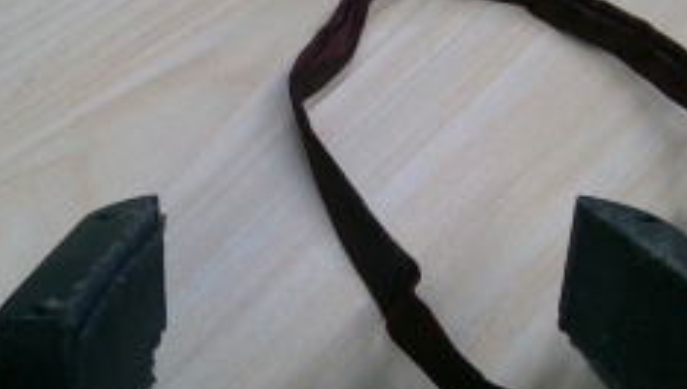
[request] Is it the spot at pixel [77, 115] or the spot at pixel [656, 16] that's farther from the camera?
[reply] The spot at pixel [656, 16]
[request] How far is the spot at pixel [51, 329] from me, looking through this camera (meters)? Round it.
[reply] 0.06 meters
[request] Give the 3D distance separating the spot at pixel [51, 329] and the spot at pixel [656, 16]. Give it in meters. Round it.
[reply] 0.21 meters
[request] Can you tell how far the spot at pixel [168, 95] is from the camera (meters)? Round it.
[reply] 0.18 meters
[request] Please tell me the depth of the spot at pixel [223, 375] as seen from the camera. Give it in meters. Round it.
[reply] 0.14 meters
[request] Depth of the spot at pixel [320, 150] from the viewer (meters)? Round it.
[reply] 0.17 meters
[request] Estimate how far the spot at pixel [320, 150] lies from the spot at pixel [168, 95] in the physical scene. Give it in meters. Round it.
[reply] 0.05 meters
